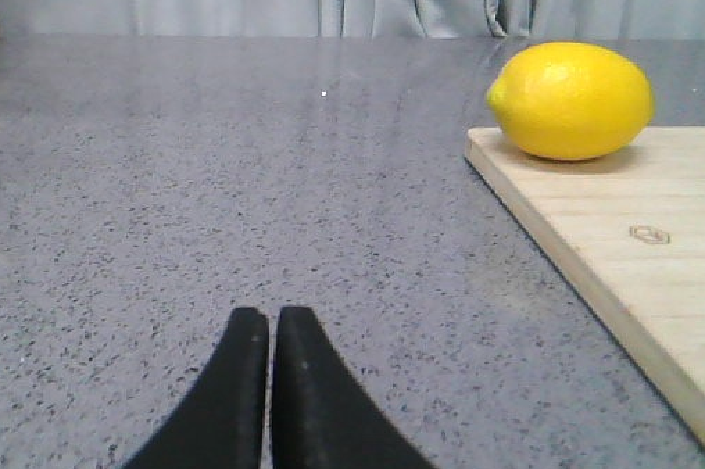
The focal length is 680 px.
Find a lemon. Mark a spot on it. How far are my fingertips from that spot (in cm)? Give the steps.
Where the fingertips would meet: pixel (272, 355), depth: about 11.6 cm
Lemon: pixel (571, 101), depth: about 35.2 cm
Ahead = object depth - fingertip depth = 35.2 - 11.6 = 23.6 cm
Right of the fingertips: about 15.2 cm
Down from the fingertips: about -6.3 cm
Distance = sqrt(ahead^2 + right^2 + down^2) = sqrt(23.6^2 + 15.2^2 + (-6.3)^2) = 28.8 cm
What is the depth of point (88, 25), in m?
0.736
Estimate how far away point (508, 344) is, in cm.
26.7
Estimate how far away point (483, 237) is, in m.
0.344
